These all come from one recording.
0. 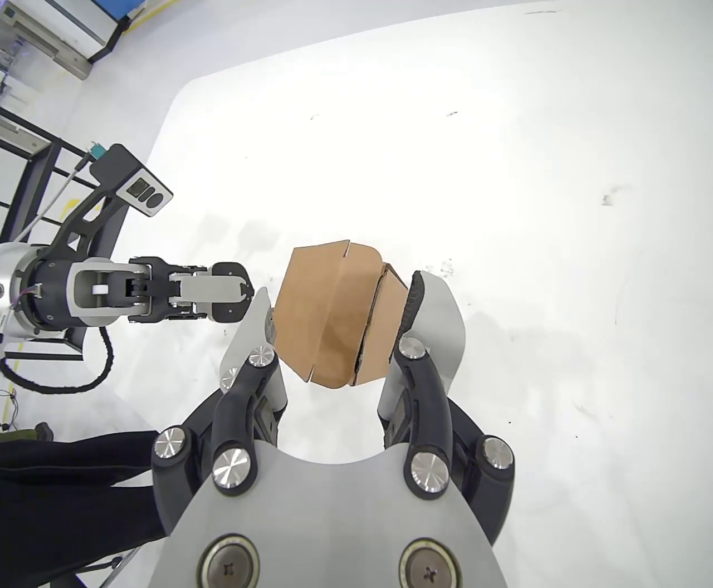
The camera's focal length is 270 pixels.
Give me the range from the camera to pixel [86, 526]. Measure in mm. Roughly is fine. 549
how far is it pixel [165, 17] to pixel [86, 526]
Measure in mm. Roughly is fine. 3503
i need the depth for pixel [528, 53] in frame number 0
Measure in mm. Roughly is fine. 245
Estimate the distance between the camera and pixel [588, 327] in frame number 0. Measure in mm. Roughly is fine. 184
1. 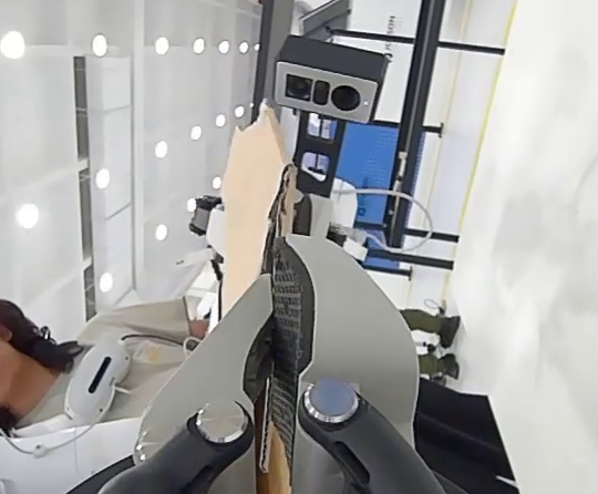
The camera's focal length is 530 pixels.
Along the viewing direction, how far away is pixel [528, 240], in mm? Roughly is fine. 429
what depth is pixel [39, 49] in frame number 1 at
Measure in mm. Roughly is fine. 4293
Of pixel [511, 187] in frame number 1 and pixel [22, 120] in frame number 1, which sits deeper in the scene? pixel [22, 120] in frame number 1
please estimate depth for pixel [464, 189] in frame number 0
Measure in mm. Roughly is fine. 247
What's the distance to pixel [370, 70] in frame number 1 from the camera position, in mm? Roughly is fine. 313
